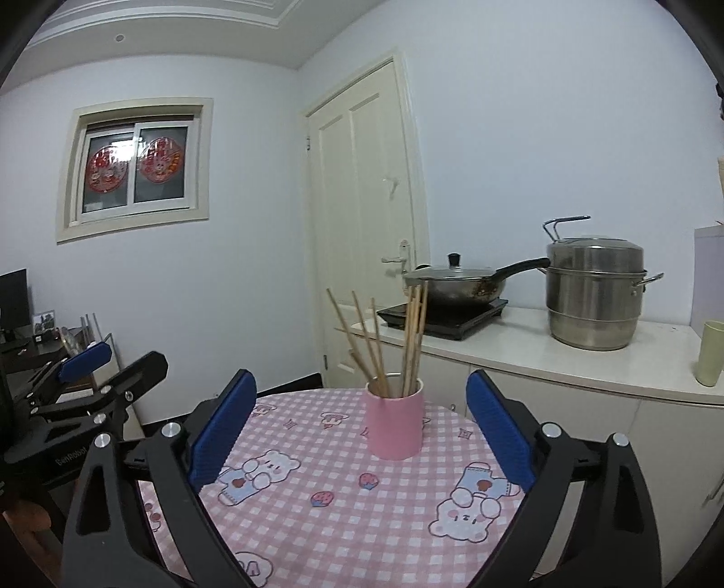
Say how far the point at column 245, row 493 is from the point at column 477, row 108. I need it in cm. 129.4 cm
Find the depth of the point at column 287, row 521. I need it in cm. 23.9 cm
Is the point at column 309, row 302 in excess of 140 cm from the lens? True or false? true
Is the point at column 546, row 367 set back farther from the camera than the point at column 477, row 108? True or false? false
distance camera the point at column 245, row 493
I need it in cm. 27.7 cm
Need depth of the point at column 188, row 446 from the camera. I need it in cm. 6.5 cm
Tell me how far it is between the point at column 546, row 367 and the point at column 188, row 446. I need it in cm. 54.7 cm
